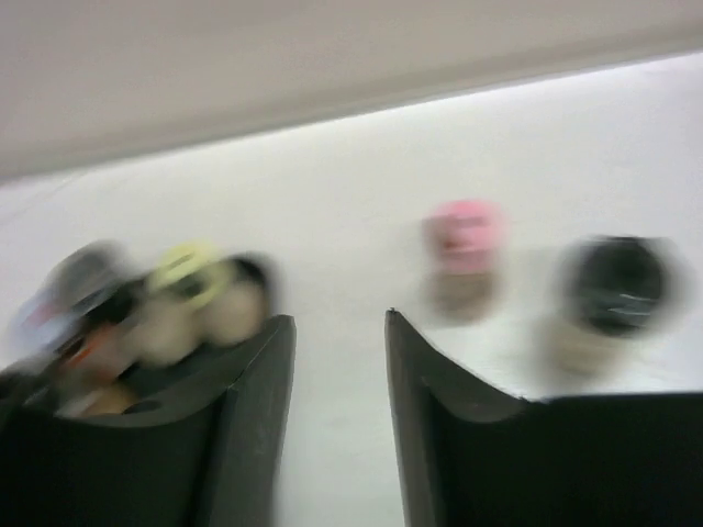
(1) does pixel (480, 508) exceed 0.02 meters in distance from the camera
Return a boolean.
Solution: True
(2) does pixel (281, 272) exceed 0.2 meters in distance from the camera
Return a boolean.
Solution: True
(3) does pixel (275, 192) exceed 1 meter in distance from the camera
Return a boolean.
Solution: False
(4) does pixel (199, 110) exceed 0.3 meters in distance from the camera
Return a boolean.
Solution: True
